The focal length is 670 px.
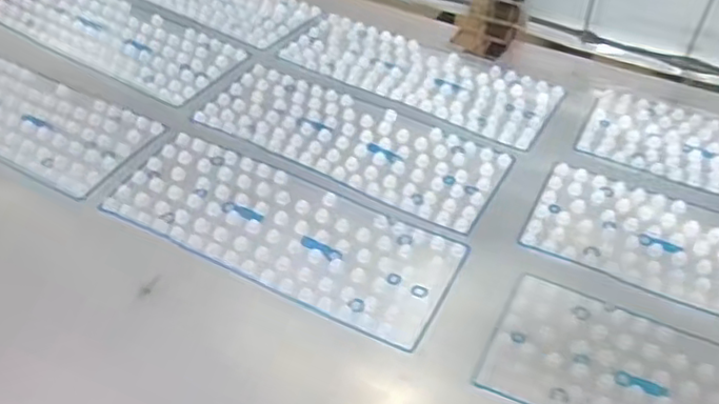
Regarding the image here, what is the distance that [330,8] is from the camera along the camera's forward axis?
772 millimetres

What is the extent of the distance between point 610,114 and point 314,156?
280 mm

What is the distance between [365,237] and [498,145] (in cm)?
15.9

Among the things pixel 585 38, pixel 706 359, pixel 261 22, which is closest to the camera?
pixel 706 359

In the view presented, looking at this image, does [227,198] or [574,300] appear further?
[227,198]

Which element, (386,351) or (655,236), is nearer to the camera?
(386,351)

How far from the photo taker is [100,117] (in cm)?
63.1

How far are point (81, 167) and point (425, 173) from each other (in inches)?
11.27

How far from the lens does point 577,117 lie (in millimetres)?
628

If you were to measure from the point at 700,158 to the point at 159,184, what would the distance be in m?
0.466

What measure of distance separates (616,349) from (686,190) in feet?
0.597

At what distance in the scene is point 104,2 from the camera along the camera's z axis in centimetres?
76.3

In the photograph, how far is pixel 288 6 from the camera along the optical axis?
2.546 ft

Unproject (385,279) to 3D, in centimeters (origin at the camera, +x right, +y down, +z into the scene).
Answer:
(2.1, 6.0, 50.6)

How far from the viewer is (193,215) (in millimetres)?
542

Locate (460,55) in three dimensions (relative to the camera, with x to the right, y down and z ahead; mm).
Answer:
(106, -148, 700)

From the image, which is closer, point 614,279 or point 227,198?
point 614,279

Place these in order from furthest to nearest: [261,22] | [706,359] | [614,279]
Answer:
1. [261,22]
2. [614,279]
3. [706,359]

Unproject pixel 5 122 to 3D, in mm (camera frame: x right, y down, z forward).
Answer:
(-310, -67, 624)

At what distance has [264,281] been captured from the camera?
50.0 centimetres

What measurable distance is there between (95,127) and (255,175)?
158mm

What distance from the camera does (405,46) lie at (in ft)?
2.349

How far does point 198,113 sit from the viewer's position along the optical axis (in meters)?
0.632
